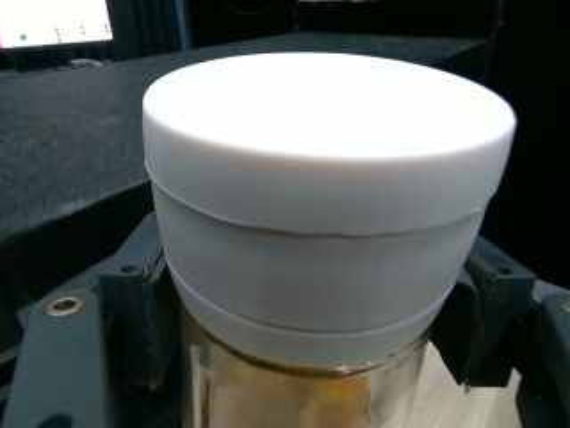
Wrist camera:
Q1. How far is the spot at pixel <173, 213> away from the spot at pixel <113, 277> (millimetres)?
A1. 21

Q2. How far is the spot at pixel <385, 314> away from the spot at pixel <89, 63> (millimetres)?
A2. 1933

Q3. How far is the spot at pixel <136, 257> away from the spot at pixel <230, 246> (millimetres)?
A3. 28

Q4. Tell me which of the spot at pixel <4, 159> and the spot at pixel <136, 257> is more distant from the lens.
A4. spot at pixel <4, 159>

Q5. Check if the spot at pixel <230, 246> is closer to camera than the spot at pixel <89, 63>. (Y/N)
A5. Y

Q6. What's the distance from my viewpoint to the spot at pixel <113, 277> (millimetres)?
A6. 69

